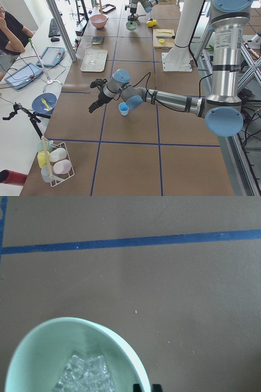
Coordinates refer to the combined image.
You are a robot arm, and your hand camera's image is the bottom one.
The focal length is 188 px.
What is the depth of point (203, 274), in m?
0.199
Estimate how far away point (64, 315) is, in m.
0.222
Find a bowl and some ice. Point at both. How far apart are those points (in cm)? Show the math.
Bowl: at (40, 351), depth ≈ 19.6 cm
Ice: at (85, 376), depth ≈ 19.6 cm
Difference across the image ≈ 5.3 cm
Depth difference = 19.6 − 19.6 = 0.0 cm
Total distance = √(difference across the image² + depth difference²) = √(5.3² + 0.0²) = 5.3 cm
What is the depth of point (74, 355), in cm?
20.0
